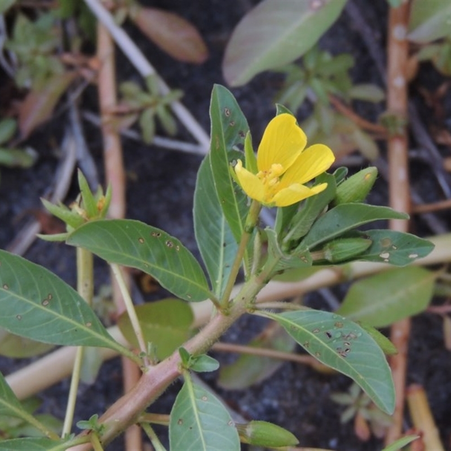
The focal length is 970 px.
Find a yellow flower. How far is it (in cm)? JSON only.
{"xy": [284, 165], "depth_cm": 30.9}
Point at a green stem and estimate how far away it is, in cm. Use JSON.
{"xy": [87, 295], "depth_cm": 37.4}
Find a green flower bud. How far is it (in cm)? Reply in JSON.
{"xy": [265, 434], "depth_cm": 33.1}
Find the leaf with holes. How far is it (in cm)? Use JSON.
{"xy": [224, 155], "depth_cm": 32.3}
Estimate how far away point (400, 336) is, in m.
0.48
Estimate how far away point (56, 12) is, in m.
0.53
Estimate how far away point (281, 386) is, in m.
0.52
